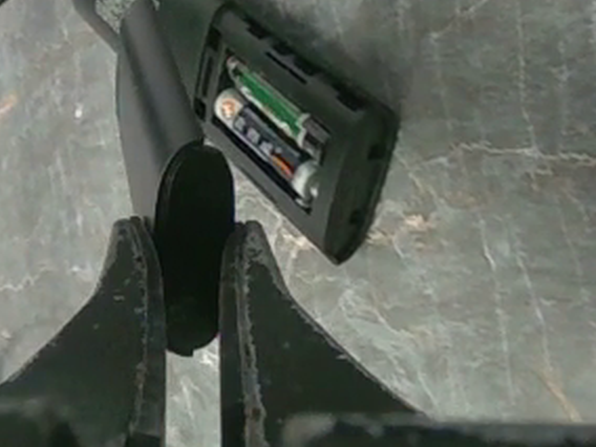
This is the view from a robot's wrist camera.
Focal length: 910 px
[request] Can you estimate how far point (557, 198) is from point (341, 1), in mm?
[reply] 71 mm
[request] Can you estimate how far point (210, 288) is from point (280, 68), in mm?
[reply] 105 mm
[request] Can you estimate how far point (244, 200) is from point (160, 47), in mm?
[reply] 96 mm
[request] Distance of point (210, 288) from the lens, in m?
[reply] 0.112 m
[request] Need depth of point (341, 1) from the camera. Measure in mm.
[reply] 204 mm
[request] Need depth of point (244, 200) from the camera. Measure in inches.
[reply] 9.8 in
